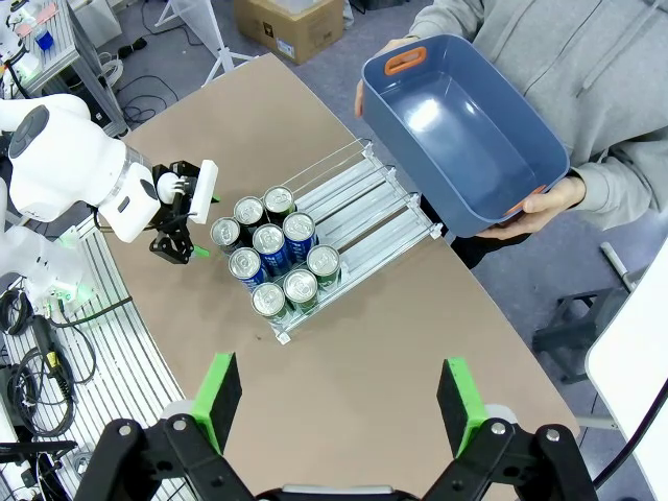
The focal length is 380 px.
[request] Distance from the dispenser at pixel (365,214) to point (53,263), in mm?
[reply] 754 mm.
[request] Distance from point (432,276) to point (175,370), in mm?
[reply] 535 mm.
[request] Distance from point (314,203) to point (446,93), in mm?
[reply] 339 mm.
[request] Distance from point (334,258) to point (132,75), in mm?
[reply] 2292 mm.
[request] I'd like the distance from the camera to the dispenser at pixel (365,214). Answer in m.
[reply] 0.749 m.
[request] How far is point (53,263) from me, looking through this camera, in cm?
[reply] 73.7 cm.
